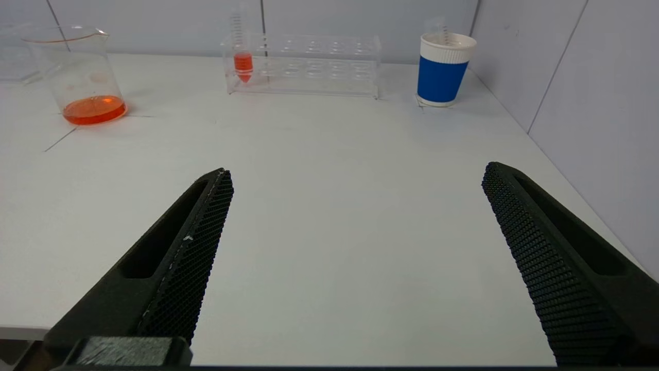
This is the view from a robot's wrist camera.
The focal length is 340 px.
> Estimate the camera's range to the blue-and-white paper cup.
It's about 454 mm away.
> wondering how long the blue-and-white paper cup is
Estimated 109 mm.
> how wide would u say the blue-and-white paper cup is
63 mm or so.
